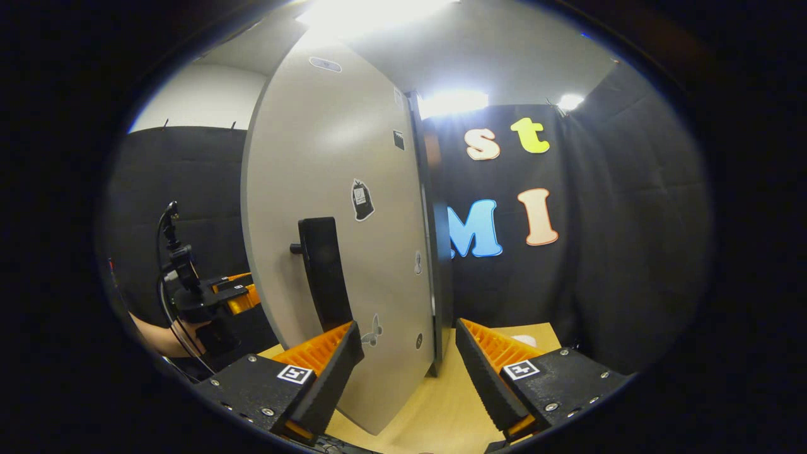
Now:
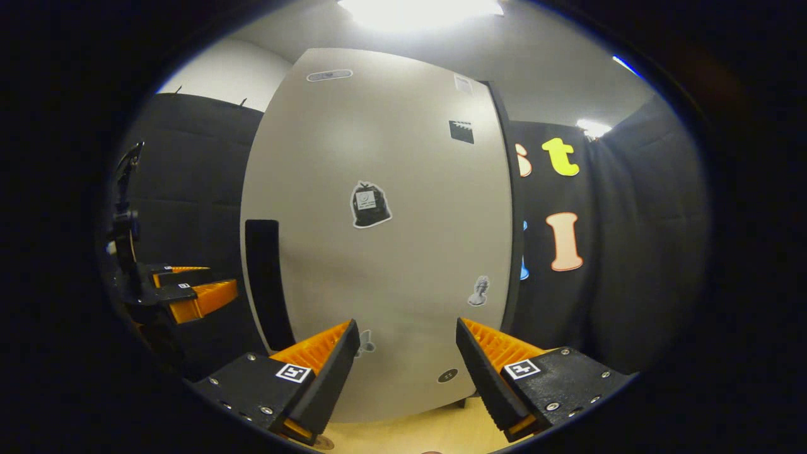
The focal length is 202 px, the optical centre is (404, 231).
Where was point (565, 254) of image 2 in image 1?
[539, 229]
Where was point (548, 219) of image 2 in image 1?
[520, 196]
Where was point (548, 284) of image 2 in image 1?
[524, 258]
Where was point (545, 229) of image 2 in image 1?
[517, 206]
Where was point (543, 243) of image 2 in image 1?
[516, 219]
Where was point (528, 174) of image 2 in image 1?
[497, 156]
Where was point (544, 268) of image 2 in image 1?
[519, 243]
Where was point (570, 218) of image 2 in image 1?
[542, 194]
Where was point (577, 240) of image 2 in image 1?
[550, 215]
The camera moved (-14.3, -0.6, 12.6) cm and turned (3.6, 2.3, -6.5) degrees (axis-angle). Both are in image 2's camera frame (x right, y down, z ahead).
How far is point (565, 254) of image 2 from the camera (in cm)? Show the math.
Match in image 1: (539, 229)
Lens distortion: too large to triangulate
Estimated depth: about 74.5 cm
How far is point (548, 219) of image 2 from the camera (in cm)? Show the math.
Match in image 1: (520, 196)
Lens distortion: too large to triangulate
Estimated depth: about 81.6 cm
